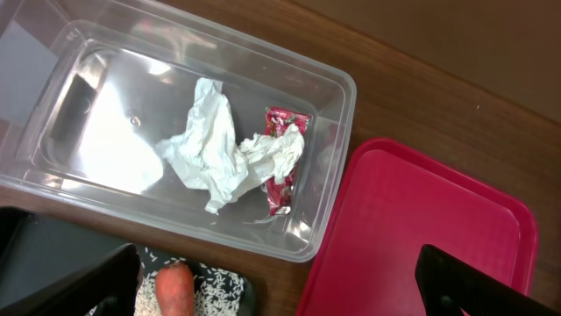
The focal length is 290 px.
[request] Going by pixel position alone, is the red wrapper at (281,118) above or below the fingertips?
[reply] Above.
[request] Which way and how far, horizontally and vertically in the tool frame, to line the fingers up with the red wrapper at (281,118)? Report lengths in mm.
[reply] 1 right / 36 down
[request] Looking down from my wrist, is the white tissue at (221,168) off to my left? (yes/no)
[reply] Yes.
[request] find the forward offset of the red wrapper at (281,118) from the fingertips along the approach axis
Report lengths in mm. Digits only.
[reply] 262
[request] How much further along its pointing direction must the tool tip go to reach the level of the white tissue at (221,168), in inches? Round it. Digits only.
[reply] 8
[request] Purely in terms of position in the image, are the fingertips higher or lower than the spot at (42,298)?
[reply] Higher.
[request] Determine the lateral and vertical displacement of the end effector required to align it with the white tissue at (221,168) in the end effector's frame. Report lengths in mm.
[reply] 63 left / 70 down
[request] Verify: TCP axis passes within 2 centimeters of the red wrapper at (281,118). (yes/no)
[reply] No.
